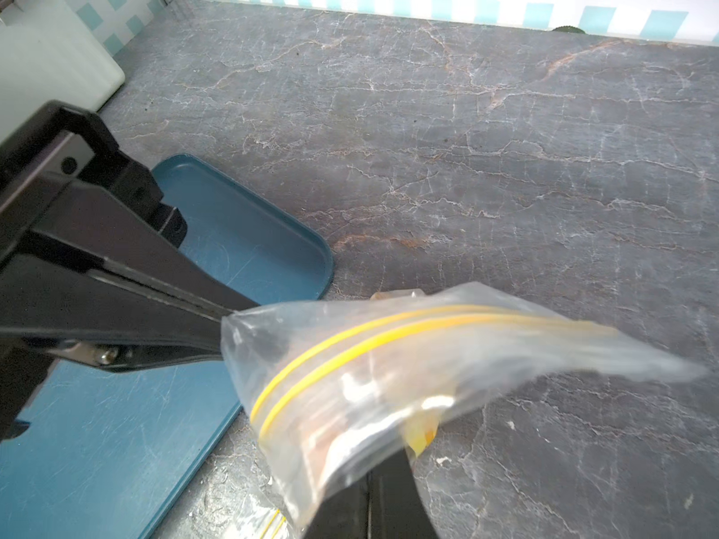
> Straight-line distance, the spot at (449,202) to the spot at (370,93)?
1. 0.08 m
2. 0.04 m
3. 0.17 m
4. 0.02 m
3
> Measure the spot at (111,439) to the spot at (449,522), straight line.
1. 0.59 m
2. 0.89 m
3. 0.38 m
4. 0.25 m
4
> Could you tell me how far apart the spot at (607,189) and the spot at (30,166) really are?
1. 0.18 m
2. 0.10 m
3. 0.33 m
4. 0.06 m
3
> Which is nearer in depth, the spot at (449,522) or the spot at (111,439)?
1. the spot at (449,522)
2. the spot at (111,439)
1
